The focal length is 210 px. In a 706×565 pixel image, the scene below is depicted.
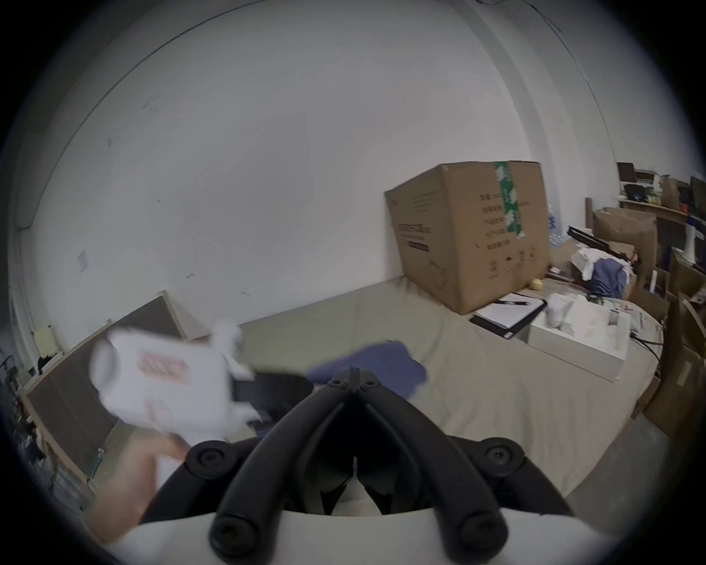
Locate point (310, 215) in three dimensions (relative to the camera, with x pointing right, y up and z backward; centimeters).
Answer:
(-22.7, 36.4, -107.0)

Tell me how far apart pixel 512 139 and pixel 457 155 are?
683 millimetres

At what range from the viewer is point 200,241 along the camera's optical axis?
39.36 inches

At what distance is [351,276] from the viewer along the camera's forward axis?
46.72 inches

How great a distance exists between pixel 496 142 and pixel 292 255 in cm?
165.0

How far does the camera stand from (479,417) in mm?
294

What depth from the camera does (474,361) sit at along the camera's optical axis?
1.431 feet

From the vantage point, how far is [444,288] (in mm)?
729

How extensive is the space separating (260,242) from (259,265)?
0.424 feet

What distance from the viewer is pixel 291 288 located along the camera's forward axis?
1.152 m

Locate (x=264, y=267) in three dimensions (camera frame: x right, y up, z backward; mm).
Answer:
(-494, 84, -1101)

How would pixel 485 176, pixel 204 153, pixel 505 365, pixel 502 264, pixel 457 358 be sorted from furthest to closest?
1. pixel 204 153
2. pixel 502 264
3. pixel 485 176
4. pixel 457 358
5. pixel 505 365

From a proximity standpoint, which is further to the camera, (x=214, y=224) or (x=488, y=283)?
(x=214, y=224)

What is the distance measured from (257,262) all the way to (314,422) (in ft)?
3.802

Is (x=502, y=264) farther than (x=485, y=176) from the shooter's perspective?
Yes

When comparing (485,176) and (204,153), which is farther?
(204,153)

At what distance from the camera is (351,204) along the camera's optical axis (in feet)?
3.564

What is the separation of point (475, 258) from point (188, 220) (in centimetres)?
144.1

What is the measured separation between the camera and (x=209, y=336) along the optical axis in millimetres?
1108

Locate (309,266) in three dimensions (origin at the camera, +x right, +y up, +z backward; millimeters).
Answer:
(-237, 91, -1139)

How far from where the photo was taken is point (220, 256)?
104.3 cm

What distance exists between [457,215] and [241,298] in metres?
1.160

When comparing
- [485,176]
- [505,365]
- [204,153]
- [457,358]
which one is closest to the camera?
[505,365]
